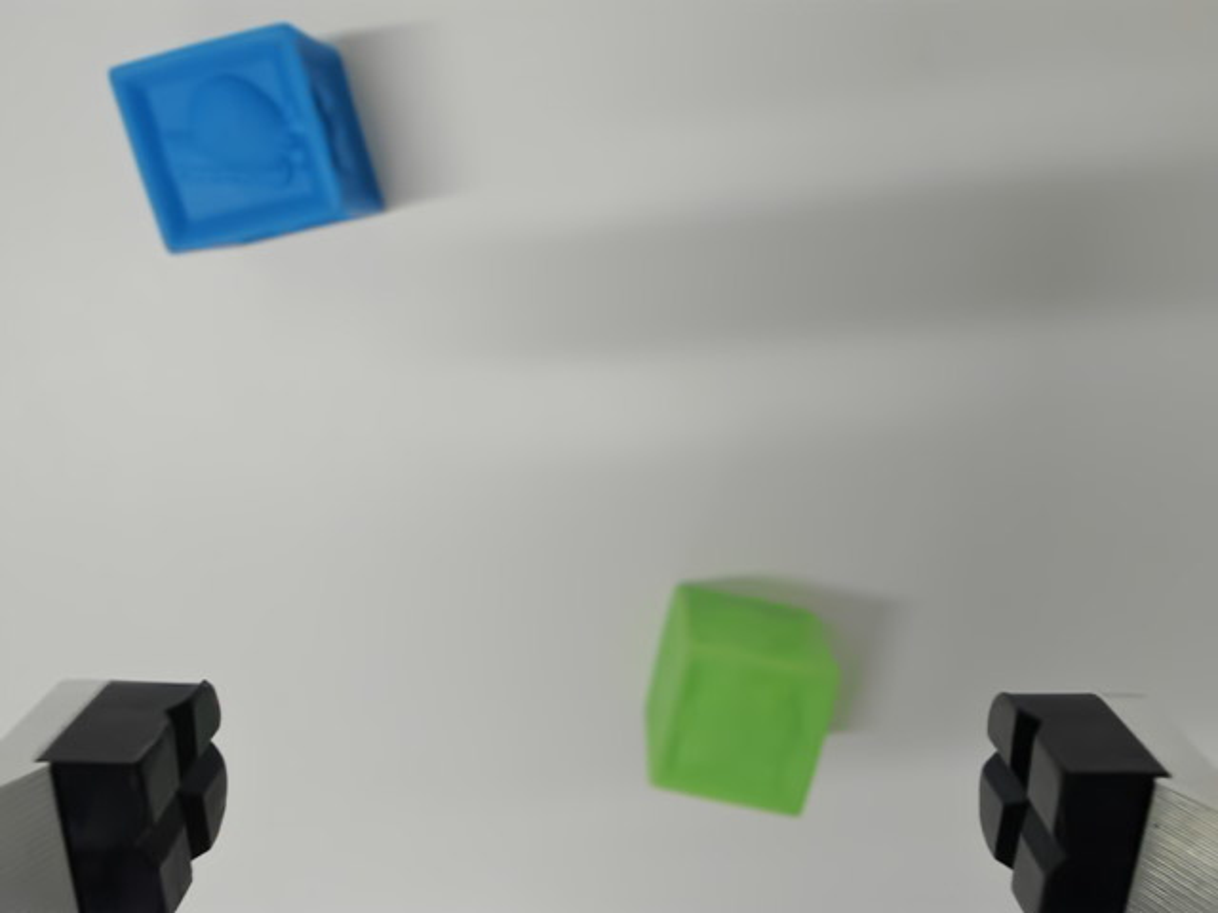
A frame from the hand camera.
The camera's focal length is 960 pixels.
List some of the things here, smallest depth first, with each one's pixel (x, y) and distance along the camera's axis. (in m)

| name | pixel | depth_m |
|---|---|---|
| blue block | [250, 135] | 0.278 |
| green block | [741, 704] | 0.316 |

